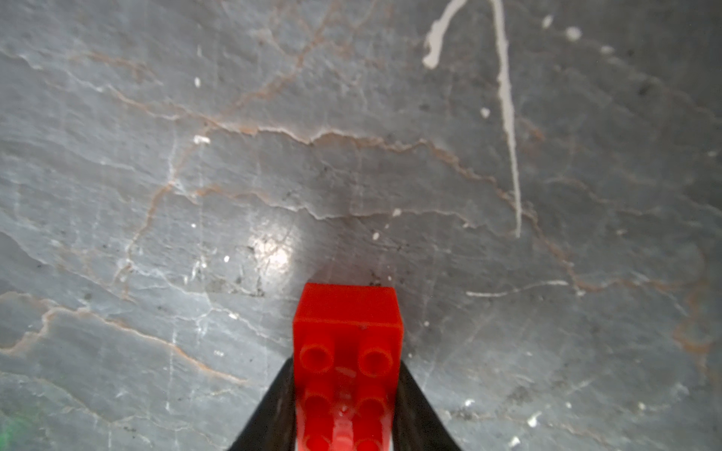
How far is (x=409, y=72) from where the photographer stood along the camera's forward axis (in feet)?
0.22

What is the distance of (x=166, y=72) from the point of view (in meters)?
0.07

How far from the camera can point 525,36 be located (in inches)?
2.51

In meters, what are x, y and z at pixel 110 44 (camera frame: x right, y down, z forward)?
(-0.065, -0.046, 0.069)

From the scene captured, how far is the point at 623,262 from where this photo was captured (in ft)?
0.27

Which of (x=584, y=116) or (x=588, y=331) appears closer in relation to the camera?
(x=584, y=116)

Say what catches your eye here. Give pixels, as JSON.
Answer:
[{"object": "red brick", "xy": [348, 344]}]

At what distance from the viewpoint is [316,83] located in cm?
6.9

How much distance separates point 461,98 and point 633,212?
6.2 centimetres

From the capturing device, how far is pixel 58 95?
0.07 meters

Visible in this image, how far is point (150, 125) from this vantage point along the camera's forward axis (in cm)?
7.5

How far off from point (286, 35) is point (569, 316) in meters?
0.12

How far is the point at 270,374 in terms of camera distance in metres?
0.10

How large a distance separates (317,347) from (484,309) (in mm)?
59

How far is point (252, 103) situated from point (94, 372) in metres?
0.13

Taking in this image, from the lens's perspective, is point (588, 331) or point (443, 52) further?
point (588, 331)

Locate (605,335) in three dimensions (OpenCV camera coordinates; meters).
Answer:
(0.092, 0.036, 0.090)
